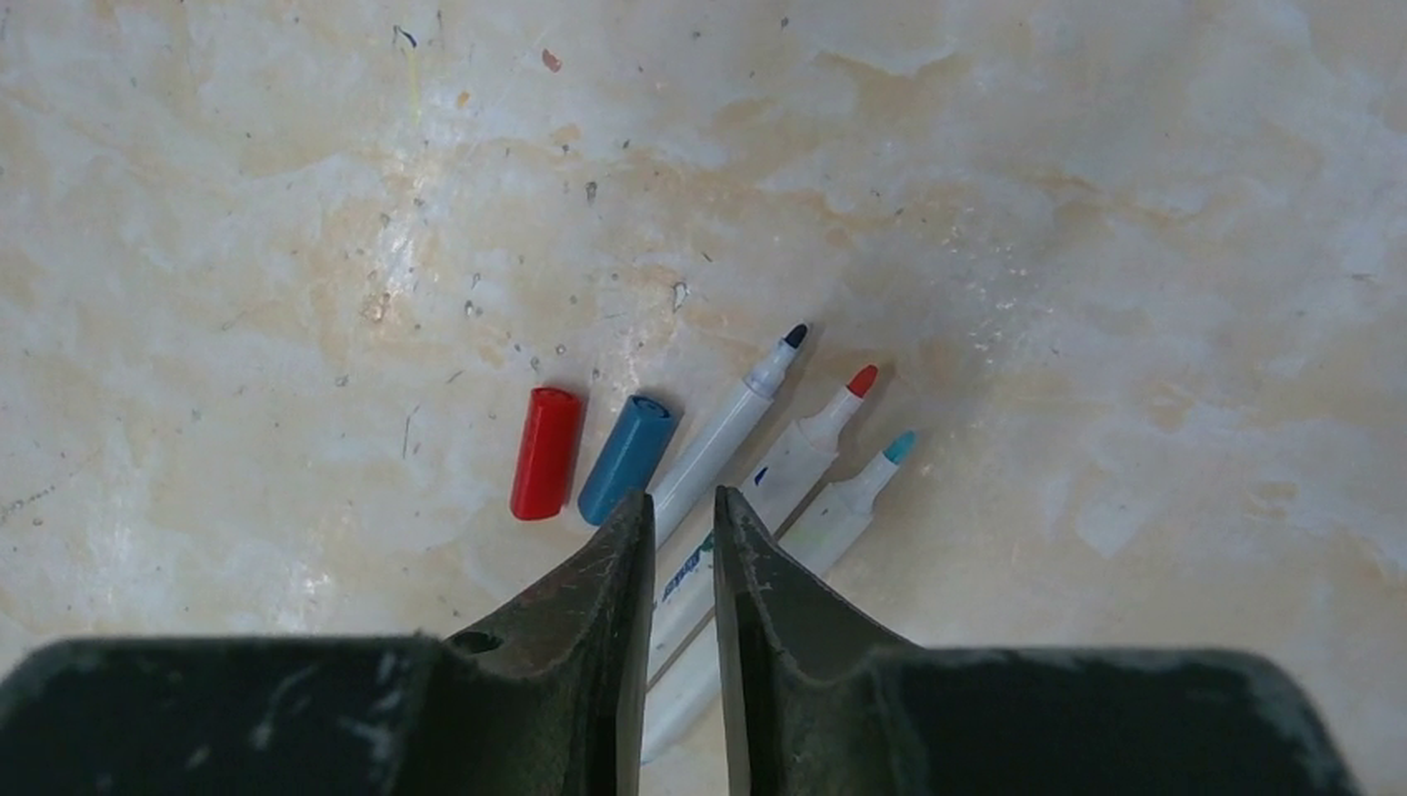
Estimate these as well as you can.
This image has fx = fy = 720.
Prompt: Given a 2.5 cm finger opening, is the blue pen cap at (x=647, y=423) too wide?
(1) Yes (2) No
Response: (2)

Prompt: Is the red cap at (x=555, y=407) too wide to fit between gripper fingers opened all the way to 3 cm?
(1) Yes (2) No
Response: (2)

